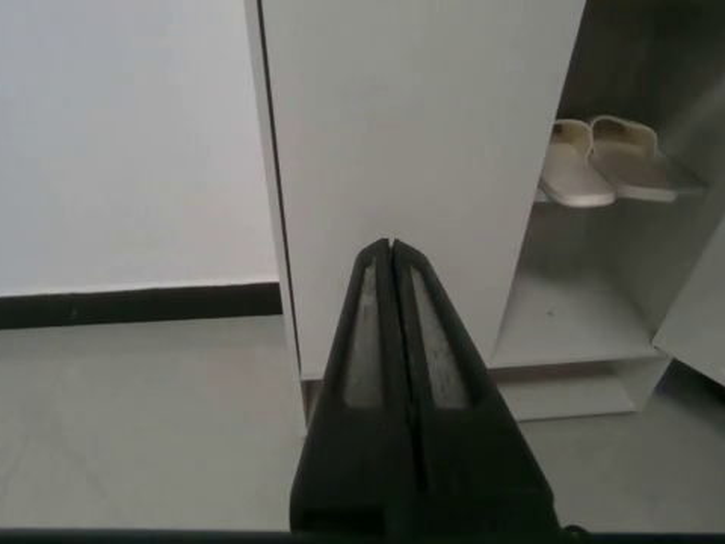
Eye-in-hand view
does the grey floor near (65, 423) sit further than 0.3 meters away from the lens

yes

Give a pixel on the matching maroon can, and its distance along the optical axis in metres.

I can't find the matching maroon can in this picture.

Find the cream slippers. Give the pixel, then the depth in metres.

(618, 159), 0.521 meters

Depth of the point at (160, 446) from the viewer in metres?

Around 0.609 meters.

